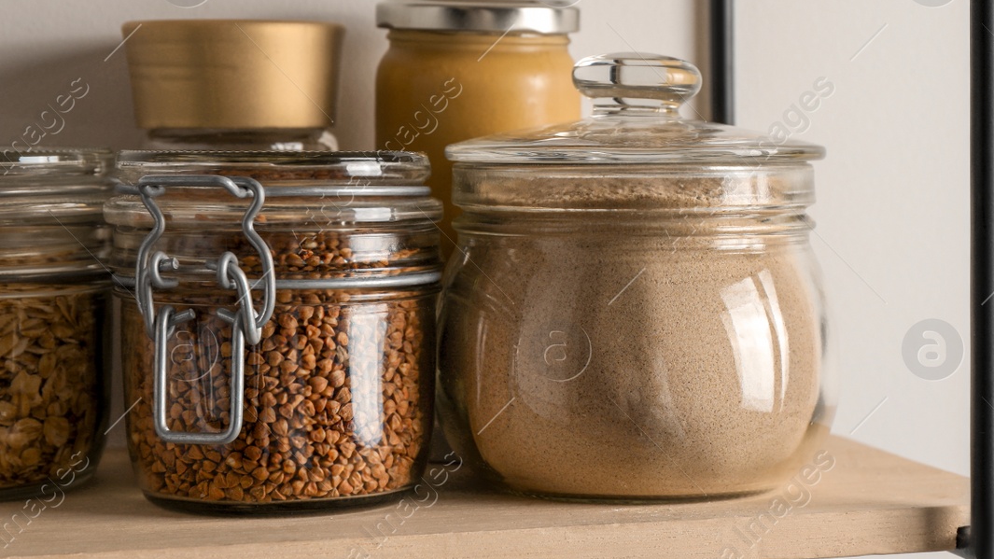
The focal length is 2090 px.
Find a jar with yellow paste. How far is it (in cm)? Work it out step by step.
Location: (469, 76)
Edge pixels: (373, 123), (580, 19)
Apparent span = sqrt((580 - 373)^2 + (123 - 19)^2) = 232 px
Real span ≈ 8.3 cm
Depth = focal length * real span / apparent span = 2090 * 8.3 / 232 = 74.8 cm
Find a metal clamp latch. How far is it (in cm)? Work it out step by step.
Location: (228, 281)
Edge pixels: (201, 174), (206, 442)
Apparent span = sqrt((206 - 201)^2 + (442 - 174)^2) = 268 px
Real span ≈ 8.2 cm
Depth = focal length * real span / apparent span = 2090 * 8.2 / 268 = 63.9 cm
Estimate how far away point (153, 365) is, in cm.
64.3
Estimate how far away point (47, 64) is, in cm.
76.5
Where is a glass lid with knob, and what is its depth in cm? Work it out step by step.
Location: (632, 151)
Edge pixels: (447, 154), (823, 148)
Apparent span = sqrt((823 - 447)^2 + (154 - 148)^2) = 376 px
Real span ≈ 12.2 cm
Depth = focal length * real span / apparent span = 2090 * 12.2 / 376 = 67.8 cm
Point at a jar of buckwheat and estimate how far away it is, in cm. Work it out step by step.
Location: (275, 325)
Edge pixels: (260, 154), (293, 507)
Apparent span = sqrt((293 - 260)^2 + (507 - 154)^2) = 355 px
Real span ≈ 10.9 cm
Depth = focal length * real span / apparent span = 2090 * 10.9 / 355 = 64.2 cm
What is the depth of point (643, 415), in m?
0.645
